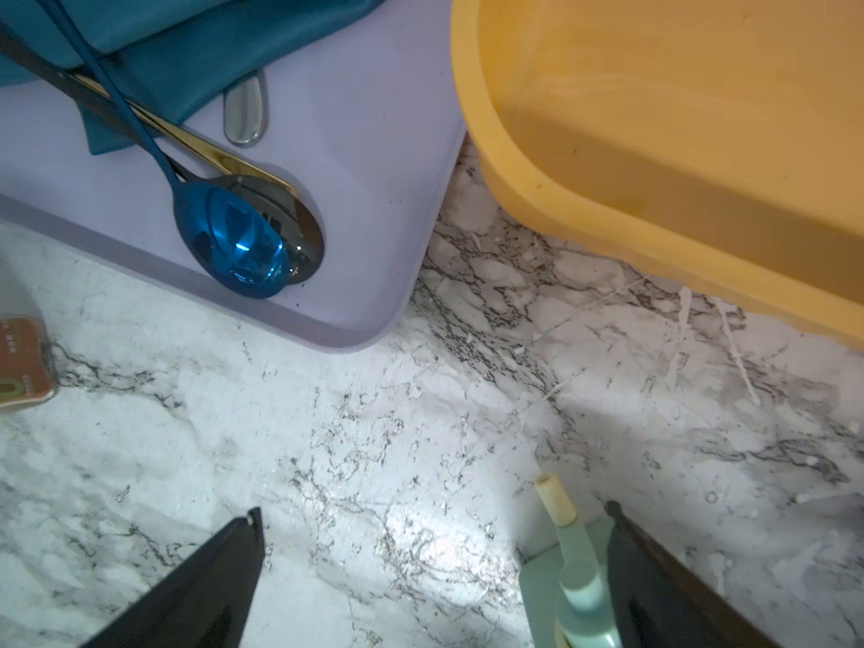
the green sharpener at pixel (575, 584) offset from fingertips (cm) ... 5 to the right, 3 down, 1 forward
